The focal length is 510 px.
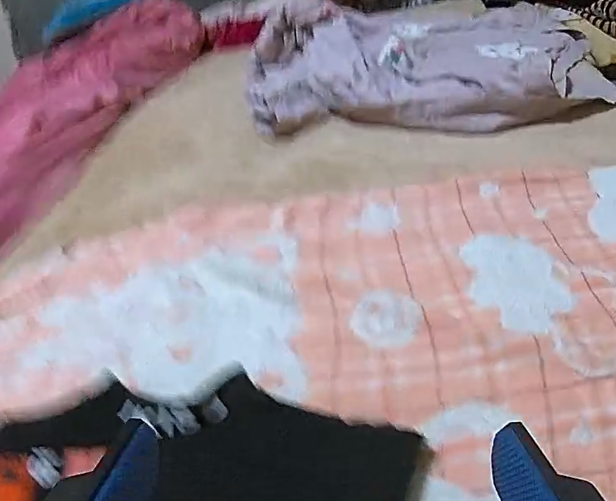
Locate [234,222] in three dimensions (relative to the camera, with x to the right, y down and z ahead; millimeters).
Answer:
(-92, -36, 633)

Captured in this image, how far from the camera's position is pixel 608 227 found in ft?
1.502

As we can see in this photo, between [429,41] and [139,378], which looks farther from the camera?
[429,41]

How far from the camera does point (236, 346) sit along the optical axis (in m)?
0.454

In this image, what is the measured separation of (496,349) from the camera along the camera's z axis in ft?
1.240

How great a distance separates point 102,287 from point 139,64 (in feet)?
3.193

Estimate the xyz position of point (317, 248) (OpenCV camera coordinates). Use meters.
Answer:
(0.010, -0.002, 0.547)

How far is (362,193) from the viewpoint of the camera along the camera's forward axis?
0.626 meters

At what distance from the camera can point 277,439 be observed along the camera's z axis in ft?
1.132

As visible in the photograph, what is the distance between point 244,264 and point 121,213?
1.086 ft

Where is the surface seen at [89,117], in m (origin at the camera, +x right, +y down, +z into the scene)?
(-0.529, -0.329, 1.127)

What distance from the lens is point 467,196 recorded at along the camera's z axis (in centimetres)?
56.3

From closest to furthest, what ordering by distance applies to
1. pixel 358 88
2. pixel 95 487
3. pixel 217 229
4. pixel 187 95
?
1. pixel 95 487
2. pixel 217 229
3. pixel 358 88
4. pixel 187 95

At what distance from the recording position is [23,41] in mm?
1936

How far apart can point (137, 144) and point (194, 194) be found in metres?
0.376

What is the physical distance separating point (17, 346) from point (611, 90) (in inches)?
37.77

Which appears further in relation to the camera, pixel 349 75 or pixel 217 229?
pixel 349 75

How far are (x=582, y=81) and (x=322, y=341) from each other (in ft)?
2.068

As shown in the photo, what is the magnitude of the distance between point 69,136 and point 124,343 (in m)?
0.728

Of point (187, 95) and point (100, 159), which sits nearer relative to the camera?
point (100, 159)

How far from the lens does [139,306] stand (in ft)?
1.782

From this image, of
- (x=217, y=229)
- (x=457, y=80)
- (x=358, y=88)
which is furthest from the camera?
(x=358, y=88)

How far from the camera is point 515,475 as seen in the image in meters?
0.098
